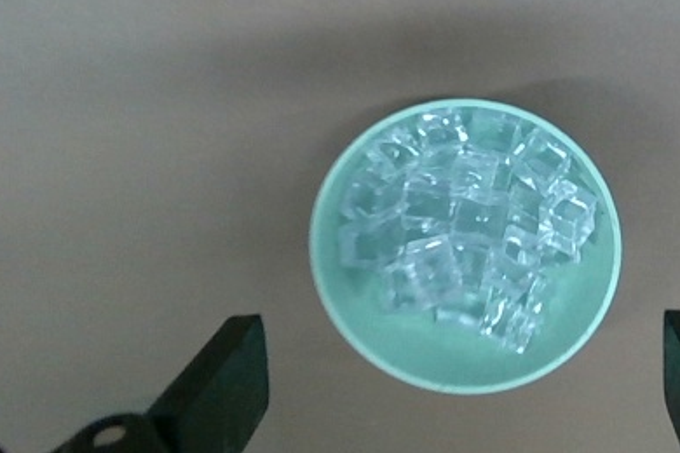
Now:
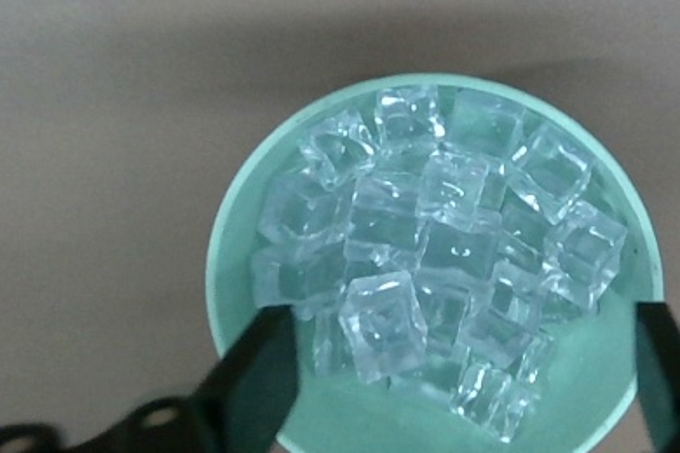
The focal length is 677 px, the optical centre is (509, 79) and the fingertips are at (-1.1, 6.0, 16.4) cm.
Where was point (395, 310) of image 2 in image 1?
[439, 262]
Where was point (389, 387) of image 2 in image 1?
[436, 320]
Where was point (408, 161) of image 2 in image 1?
[442, 158]
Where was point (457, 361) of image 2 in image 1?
[483, 299]
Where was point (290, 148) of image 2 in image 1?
[361, 154]
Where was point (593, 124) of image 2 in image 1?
[571, 126]
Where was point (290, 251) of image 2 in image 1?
[364, 226]
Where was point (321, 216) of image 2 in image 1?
[384, 200]
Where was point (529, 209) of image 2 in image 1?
[528, 188]
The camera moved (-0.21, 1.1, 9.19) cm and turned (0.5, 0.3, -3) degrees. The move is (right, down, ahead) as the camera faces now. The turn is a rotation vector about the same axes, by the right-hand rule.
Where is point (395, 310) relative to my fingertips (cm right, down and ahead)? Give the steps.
Match in image 1: (439, 262)
Lens distortion: small
Corrected for the turn = (439, 262) rotated by (-0.5, -0.3, 3) degrees = (426, 264)
Shift in y = 264 - 310 = -46 px
Pixels from centre = 264 - 79 = 185 px
Depth = (focal length × move down - pixels from centre × move ahead) / shift = (677 × 1.1 - 185 × 9.19) / (-46) = (744.7 - 1700.15) / (-46) = -955.45 / (-46) = 20.8 cm
Right of the camera = (x - centre x) × depth / focal length = (395 - 509) × 20.8 / 677 = -3.5 cm
Down from the camera = (y - centre y) × depth / focal length = (310 - 79) × 20.8 / 677 = 7.1 cm
From the fingertips = (right, down, depth) - fingertips = (-3.5, 7.1, 20.8) - (-1.1, 6.0, 16.4) = (-2.4, 1.1, 4.4) cm
Would closing now pinch that exact spot? no
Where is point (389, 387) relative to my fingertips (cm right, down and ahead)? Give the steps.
Match in image 1: (436, 320)
Lens distortion: small
Corrected for the turn = (436, 320) rotated by (-0.5, -0.3, 3) degrees = (419, 323)
Shift in y = 323 - 387 = -64 px
Pixels from centre = 323 - 79 = 244 px
Depth = (focal length × move down - pixels from centre × move ahead) / shift = (677 × 1.1 - 244 × 9.19) / (-64) = (744.7 - 2242.36) / (-64) = -1497.66 / (-64) = 23.4 cm
Right of the camera ≈ -4.2 cm
Down from the camera ≈ 10.8 cm
From the fingertips = (right, down, depth) - fingertips = (-4.2, 10.8, 23.4) - (-1.1, 6.0, 16.4) = (-3.1, 4.8, 7.0) cm
Would closing now pinch that exact spot? no
